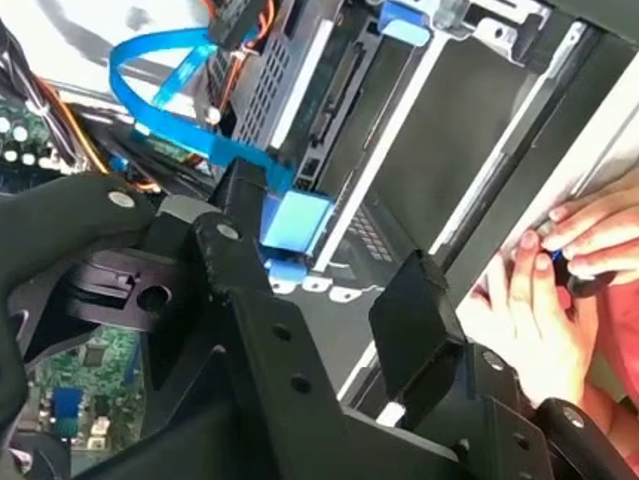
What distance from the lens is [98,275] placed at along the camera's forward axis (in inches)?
3.94

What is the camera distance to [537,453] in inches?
3.73

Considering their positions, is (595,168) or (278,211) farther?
(595,168)

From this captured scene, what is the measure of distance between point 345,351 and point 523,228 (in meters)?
0.277

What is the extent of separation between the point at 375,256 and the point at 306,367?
0.708ft

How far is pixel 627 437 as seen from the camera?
2.403ft

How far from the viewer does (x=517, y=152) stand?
0.767ft

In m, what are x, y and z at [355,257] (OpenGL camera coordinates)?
(0.017, -0.009, -0.289)

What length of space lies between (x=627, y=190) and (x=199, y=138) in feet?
1.372

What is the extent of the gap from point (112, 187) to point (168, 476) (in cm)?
6.0

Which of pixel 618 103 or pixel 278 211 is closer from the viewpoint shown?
pixel 278 211

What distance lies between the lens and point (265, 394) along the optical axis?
7.6 centimetres

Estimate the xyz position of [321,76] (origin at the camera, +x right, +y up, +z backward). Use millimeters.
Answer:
(1, 59, -218)

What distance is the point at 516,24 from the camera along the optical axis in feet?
0.699

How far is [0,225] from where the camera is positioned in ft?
0.281

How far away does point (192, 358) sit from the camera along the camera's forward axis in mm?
100

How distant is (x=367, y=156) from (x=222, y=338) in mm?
155

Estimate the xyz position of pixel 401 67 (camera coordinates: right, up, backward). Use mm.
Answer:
(29, 62, -216)

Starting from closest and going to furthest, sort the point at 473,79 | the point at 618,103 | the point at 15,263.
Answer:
the point at 15,263 < the point at 473,79 < the point at 618,103

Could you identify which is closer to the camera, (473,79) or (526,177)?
(526,177)

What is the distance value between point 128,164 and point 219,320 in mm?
250

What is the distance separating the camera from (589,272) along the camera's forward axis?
19.22 inches

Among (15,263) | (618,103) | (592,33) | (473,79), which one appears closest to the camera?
(15,263)
